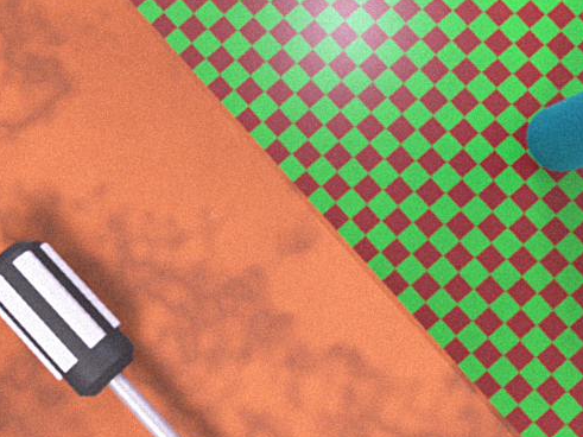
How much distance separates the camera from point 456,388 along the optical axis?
20.1cm

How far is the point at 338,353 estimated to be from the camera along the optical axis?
200 mm

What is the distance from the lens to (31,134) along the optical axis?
0.200m

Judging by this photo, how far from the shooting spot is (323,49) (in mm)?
934

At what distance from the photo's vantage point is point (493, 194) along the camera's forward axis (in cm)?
93.5

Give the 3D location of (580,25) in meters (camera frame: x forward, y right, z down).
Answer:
(0.942, 0.393, -0.264)

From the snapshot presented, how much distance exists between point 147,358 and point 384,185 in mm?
756

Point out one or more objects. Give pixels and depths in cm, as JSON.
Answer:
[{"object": "screwdriver", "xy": [81, 342], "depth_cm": 17.9}]

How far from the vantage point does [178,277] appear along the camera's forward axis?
20.0cm

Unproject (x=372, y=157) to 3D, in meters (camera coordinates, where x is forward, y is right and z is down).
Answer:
(0.932, 0.109, -0.084)

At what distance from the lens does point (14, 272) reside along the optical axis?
179 millimetres

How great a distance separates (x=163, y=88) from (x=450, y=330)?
79.3cm

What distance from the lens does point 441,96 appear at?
93.6cm
